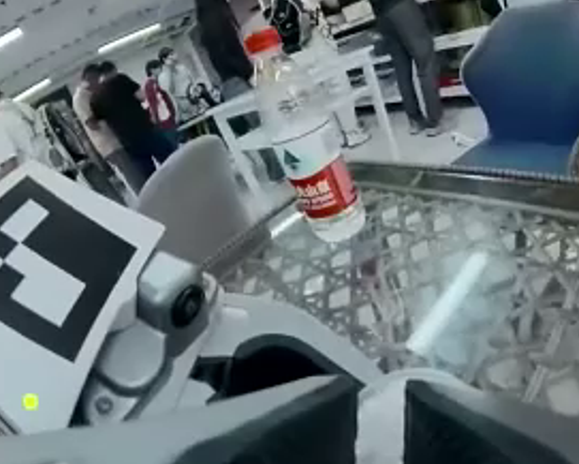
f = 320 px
- Compute the depth of the spot at pixel [451, 110] in camera coordinates.
- 8.3 feet
- What is the depth value of the spot at pixel [392, 202]?
- 1.3 feet
- How far back from the lens is the spot at pixel [244, 356]?
- 0.5 feet
- Give me the range from the camera to the spot at pixel [372, 127].
- 9.6 feet
- Taking depth into account, what's the distance between the spot at pixel [498, 276] and the spot at pixel [244, 356]?
- 0.7 feet
